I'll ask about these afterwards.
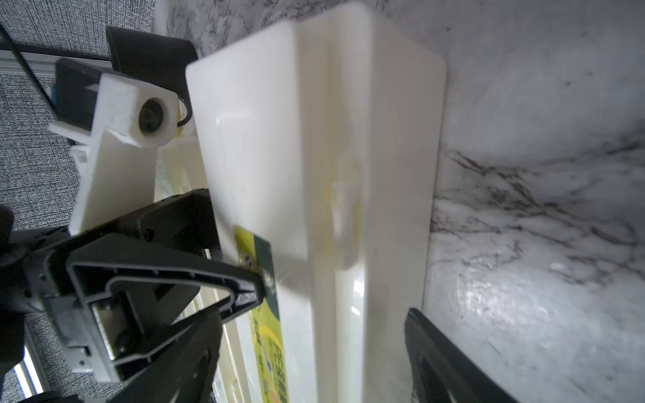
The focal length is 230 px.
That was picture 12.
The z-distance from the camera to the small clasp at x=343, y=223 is eight centimetres.
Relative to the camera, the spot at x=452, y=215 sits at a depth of thirteen centimetres.
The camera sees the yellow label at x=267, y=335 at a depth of twelve centimetres.
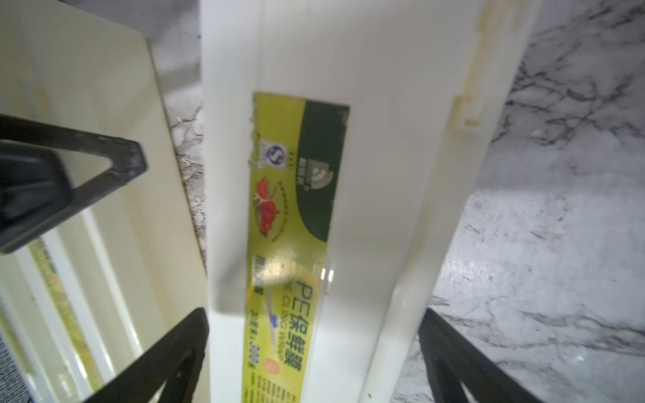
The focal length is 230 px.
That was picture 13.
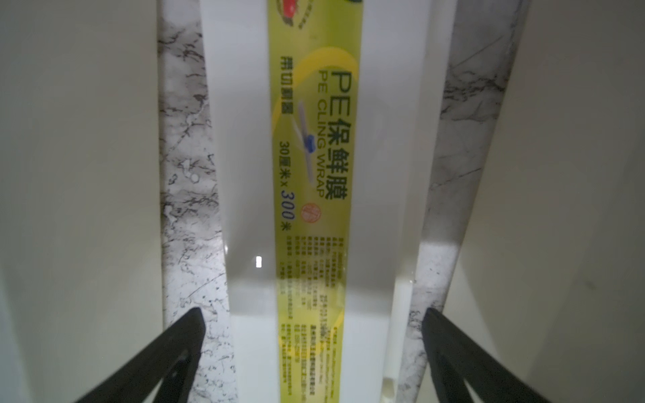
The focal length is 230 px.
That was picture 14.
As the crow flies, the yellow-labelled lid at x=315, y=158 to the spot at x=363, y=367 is ten centimetres.
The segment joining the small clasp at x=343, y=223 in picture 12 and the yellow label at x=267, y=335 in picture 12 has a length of eight centimetres.
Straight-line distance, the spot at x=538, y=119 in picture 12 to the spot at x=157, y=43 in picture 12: forty centimetres.
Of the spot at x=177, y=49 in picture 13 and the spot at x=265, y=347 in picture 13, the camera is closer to the spot at x=265, y=347 in picture 13.
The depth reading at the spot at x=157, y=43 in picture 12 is thirty centimetres.
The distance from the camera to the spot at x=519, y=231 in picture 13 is thirteen centimetres.
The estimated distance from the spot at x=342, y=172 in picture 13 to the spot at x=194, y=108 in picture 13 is eighteen centimetres.
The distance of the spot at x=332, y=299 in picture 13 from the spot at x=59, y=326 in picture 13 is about twenty-five centimetres.
